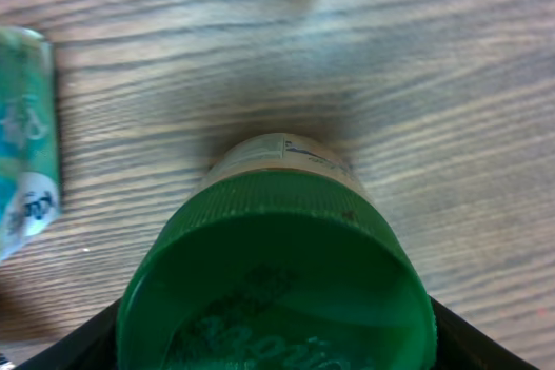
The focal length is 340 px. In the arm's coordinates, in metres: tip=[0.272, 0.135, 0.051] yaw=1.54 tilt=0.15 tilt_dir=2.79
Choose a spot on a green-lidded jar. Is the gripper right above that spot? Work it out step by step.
Green-lidded jar: at (276, 286)
Where the gripper would land: (282, 220)
Error right in the picture ≈ -0.004 m
Error up in the picture ≈ 0.022 m, after correcting for the viewing angle (in raw pixels, the point is below the landing spot)
Picture right, in the arm's axes = (cos(yaw), sin(yaw)) = (cos(1.54), sin(1.54)) = (0.031, 1.000)
Picture up, in the arm's axes = (-sin(yaw), cos(yaw)) = (-1.000, 0.031)
Move = error right · picture right + error up · picture up = -0.004 · (0.031, 1.000) + 0.022 · (-1.000, 0.031) = (-0.022, -0.003) m
New position = tip + move = (0.272, 0.135) + (-0.022, -0.003) = (0.250, 0.132) m
Length of the move = √((-0.022)² + (-0.003)²) = 0.022 m
Lined up (within 0.02 m)? 0.022 ≥ 0.02, so no
